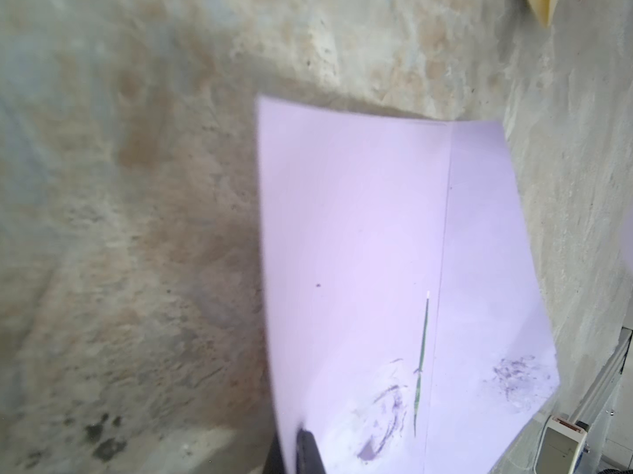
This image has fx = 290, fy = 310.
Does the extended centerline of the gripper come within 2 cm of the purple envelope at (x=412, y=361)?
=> No
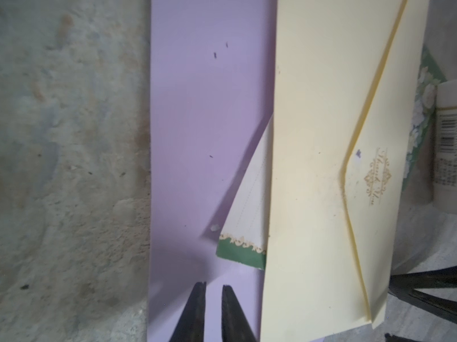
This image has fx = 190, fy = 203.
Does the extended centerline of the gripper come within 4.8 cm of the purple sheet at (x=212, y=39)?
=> No
